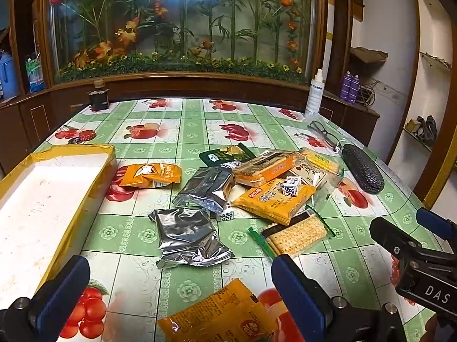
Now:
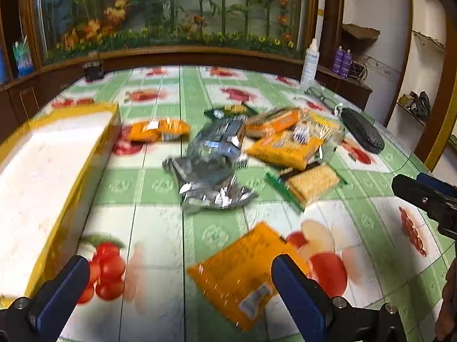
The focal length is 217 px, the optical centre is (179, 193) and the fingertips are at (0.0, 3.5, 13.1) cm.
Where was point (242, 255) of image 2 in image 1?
[211, 311]
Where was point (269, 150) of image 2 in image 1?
[255, 203]
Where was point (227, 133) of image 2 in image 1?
[214, 186]
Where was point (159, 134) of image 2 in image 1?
[150, 181]
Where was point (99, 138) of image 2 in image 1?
[93, 181]
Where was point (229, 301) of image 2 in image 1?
out of view
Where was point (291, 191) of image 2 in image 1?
[272, 247]
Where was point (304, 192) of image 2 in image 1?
[285, 248]
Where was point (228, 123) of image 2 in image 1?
[218, 172]
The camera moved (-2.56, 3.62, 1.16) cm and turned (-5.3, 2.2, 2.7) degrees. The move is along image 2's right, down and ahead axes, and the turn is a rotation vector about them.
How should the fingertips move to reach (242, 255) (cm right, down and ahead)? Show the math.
In image 1: (211, 311)
Lens distortion: large, but it has little effect on this depth
Corrected for the turn = (211, 311) rotated by (5.3, -2.2, -2.7) degrees = (206, 284)
Parallax in x = 206 − 242 = -36 px
Pixels from centre = 206 − 179 = 27 px
Depth = (focal length × move right − pixels from centre × move ahead) / parallax = (217 × (-2.56) − 27 × 1.16) / (-36) = (-555.52 − 31.32) / (-36) = -586.84 / (-36) = 16.3 cm
Right of the camera ≈ 5.0 cm
Down from the camera ≈ 4.9 cm
From the fingertips = (right, down, depth) − fingertips = (5.0, 4.9, 16.3) − (0.0, 3.5, 13.1) = (5.0, 1.4, 3.2) cm
Would closing now pinch that exact spot? no
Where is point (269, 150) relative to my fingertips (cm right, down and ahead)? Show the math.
In image 1: (255, 203)
Lens distortion: too large to triangulate
Depth ≈ 23.9 cm
Right of the camera ≈ 10.6 cm
Down from the camera ≈ -5.1 cm
From the fingertips = (right, down, depth) − fingertips = (10.6, -5.1, 23.9) − (0.0, 3.5, 13.1) = (10.6, -8.6, 10.8) cm
Would closing now pinch that exact spot? no
